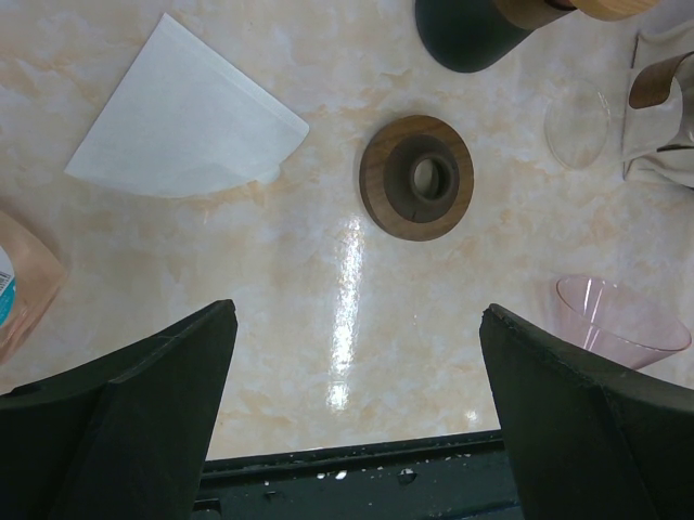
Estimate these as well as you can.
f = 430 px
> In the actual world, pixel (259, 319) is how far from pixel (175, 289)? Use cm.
6.3 centimeters
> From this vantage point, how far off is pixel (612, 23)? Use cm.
41.2 centimeters
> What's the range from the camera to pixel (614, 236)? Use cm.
44.7 centimeters
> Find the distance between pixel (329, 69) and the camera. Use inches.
12.3 inches
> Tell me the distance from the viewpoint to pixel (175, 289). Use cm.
29.0 centimeters
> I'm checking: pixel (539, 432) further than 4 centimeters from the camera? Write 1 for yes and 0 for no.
1
